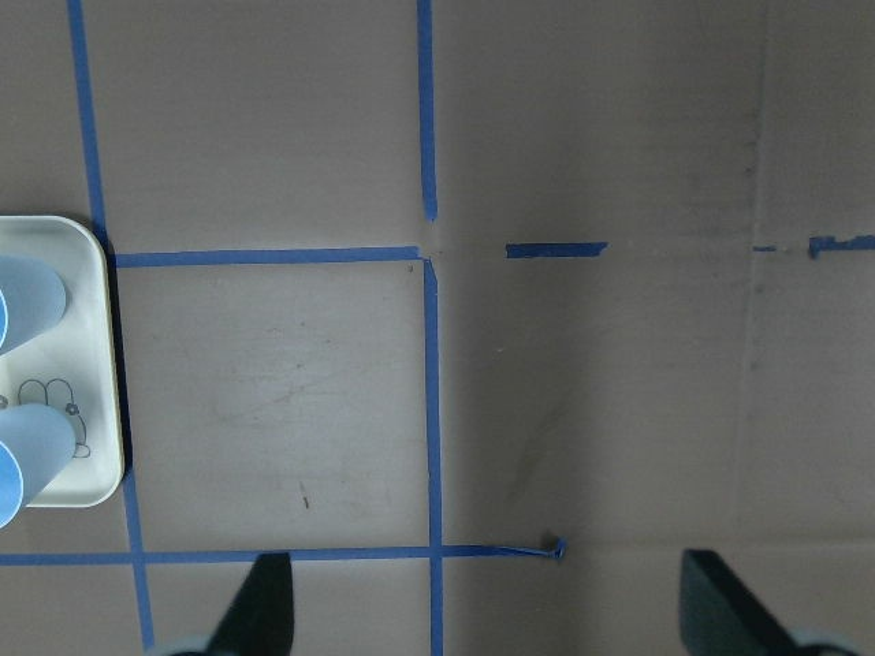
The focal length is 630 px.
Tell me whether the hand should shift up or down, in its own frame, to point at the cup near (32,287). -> up
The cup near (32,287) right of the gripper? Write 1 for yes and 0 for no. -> 0
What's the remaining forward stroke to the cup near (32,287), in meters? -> about 0.275 meters
